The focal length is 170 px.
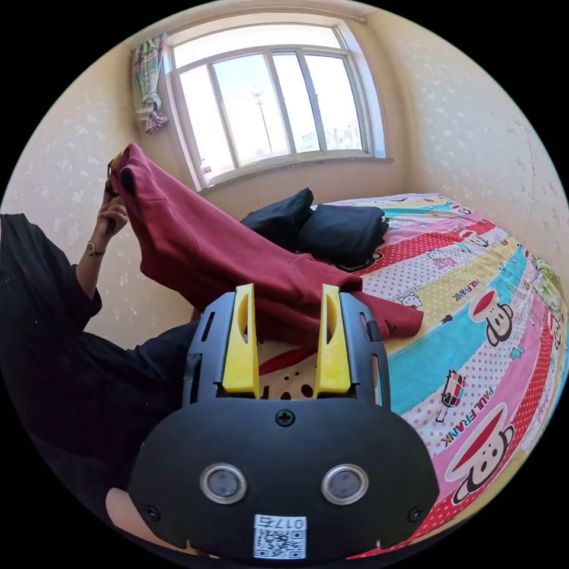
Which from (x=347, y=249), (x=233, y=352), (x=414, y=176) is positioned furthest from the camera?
(x=414, y=176)

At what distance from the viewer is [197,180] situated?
1.216 metres

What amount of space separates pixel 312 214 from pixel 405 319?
1.887 ft

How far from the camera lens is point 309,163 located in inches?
48.18

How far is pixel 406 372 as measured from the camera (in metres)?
0.248

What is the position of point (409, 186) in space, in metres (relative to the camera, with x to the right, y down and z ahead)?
(1.333, -1.109, 1.279)

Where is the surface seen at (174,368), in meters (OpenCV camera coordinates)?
(-0.270, 0.191, 0.325)

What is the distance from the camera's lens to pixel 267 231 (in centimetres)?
61.9

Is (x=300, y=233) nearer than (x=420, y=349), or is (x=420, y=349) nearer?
(x=420, y=349)

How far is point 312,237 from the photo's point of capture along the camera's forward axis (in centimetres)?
57.6

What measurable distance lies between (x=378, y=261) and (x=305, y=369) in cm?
41.4

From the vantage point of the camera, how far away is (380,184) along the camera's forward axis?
1299 mm

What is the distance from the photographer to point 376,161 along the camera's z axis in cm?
117.9

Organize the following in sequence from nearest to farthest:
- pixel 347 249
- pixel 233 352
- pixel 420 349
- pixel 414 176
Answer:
pixel 233 352, pixel 420 349, pixel 347 249, pixel 414 176

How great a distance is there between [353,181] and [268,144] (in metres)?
0.894

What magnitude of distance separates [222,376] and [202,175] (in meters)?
1.747

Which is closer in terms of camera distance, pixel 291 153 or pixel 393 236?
pixel 393 236

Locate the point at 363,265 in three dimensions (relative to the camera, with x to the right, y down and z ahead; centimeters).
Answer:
(25.2, -8.1, 49.9)

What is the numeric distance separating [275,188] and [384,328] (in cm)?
148.8

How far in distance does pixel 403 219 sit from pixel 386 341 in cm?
72.6

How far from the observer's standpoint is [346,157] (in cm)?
118.7

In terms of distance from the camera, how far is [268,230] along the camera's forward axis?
0.617 metres

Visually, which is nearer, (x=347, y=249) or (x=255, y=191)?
(x=347, y=249)
